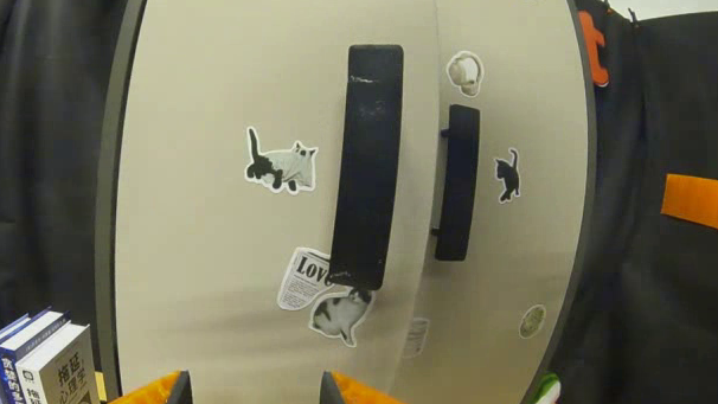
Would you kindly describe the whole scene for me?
A pale, dark-edged cabinet fills most of the view, with two long black handles and a scattering of stickers, including cats and a piece of printed text reading "Love". Dark fabric hangs on both sides, and some books with Chinese writing stand at the lower left. Two orange and dark gripper fingers reach in from the bottom edge.

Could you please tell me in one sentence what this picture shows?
A pale cabinet with two long black handles and several stickers, some of them of cats, stands in front of dark fabric, with a few books at the lower left.

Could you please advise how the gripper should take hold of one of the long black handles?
Close the jaws across its narrow width.

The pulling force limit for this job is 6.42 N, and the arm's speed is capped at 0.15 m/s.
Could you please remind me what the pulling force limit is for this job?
The pulling force limit is 6.42 N.

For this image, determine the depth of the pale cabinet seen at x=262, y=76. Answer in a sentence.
Along the camera's viewing axis, the pale cabinet seen at x=262, y=76 is 173 millimeters out.

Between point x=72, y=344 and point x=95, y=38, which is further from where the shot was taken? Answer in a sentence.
Of point x=95, y=38 and point x=72, y=344, the more distant from the viewpoint is point x=95, y=38.

